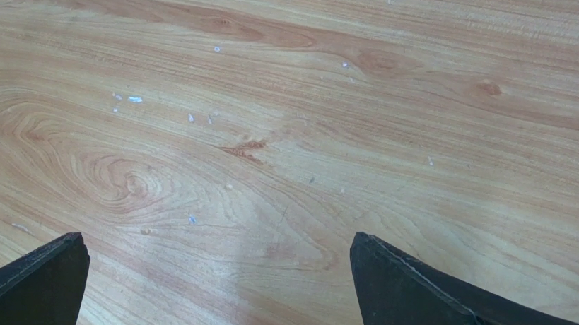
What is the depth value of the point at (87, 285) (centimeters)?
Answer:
22.9 centimeters from the camera.
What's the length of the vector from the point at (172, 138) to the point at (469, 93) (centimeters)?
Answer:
Roughly 14.4 centimeters in a straight line.
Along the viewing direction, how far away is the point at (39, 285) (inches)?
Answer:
Its depth is about 4.0 inches.
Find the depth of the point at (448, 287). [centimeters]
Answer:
10.1 centimeters, roughly.
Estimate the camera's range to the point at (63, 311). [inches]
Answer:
Approximately 4.6 inches.
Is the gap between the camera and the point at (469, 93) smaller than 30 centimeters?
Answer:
yes
